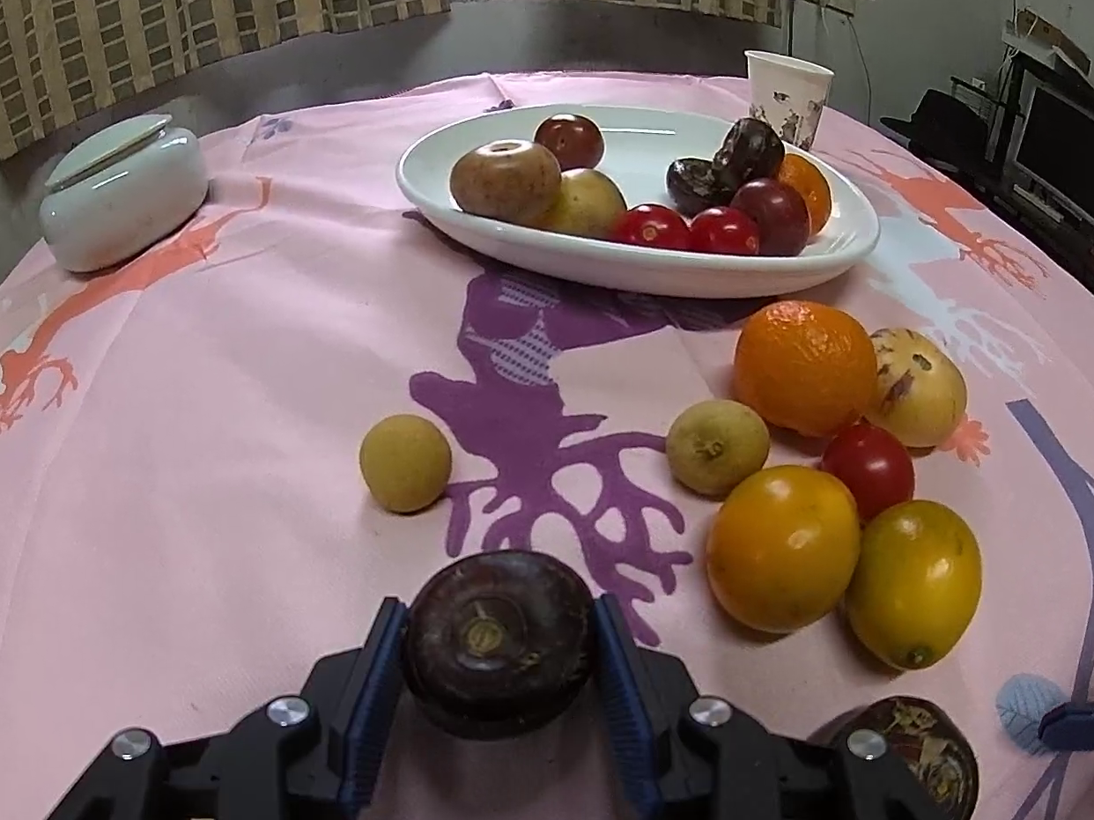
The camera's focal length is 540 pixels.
If a plate must go to the left of both the cherry tomato seen at [719, 232] and the dark purple fruit seen at [498, 626] in the image, which one must it go beside, the dark purple fruit seen at [498, 626] or the cherry tomato seen at [719, 232]?
1) the cherry tomato 2) the dark purple fruit
2) the dark purple fruit
When swapping the cherry tomato seen at [719, 232] and the dark purple fruit seen at [498, 626], which object travels toward the right of the frame: the cherry tomato seen at [719, 232] or the dark purple fruit seen at [498, 626]?
1) the cherry tomato 2) the dark purple fruit
2) the dark purple fruit
